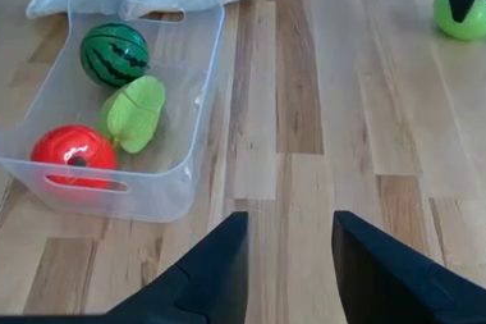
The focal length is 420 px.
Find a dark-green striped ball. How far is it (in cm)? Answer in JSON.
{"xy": [114, 53], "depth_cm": 36.1}
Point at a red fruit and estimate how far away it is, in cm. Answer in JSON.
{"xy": [74, 145], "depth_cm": 30.1}
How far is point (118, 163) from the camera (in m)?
0.356
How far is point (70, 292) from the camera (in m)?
0.293
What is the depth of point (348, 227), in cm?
9.4
